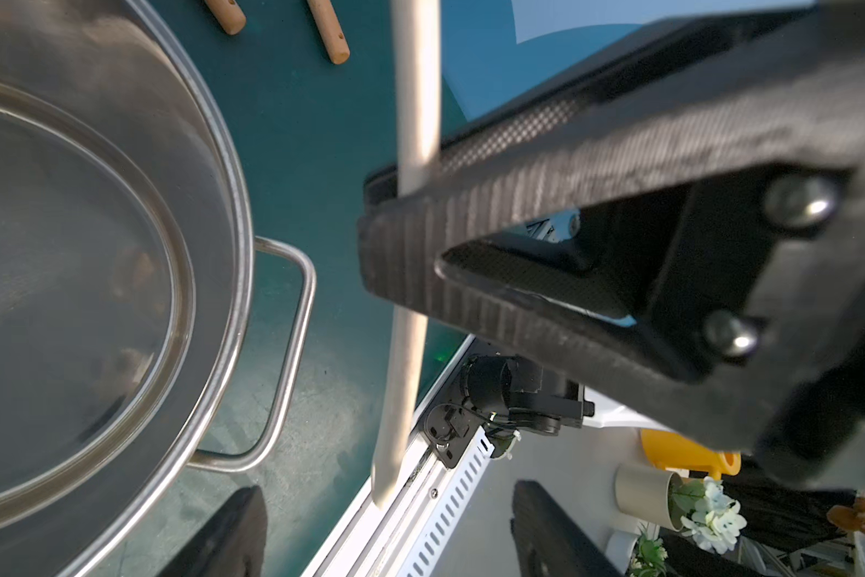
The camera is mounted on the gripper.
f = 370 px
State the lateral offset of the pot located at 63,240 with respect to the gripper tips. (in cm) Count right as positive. -22.4
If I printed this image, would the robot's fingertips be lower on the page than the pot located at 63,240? yes
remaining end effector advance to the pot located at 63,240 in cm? 17.2
